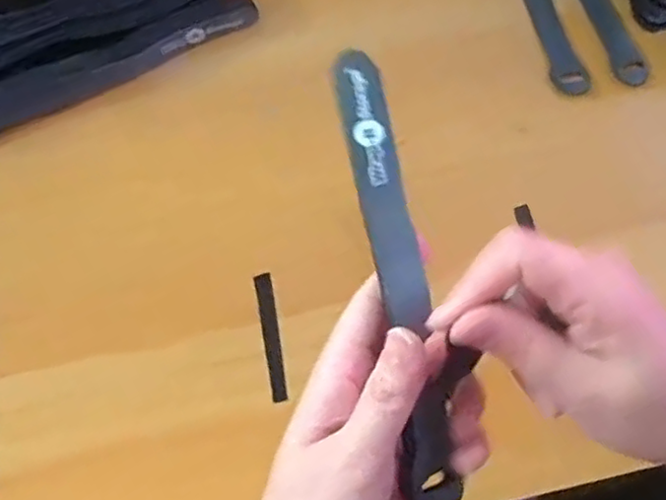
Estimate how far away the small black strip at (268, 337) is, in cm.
37.7
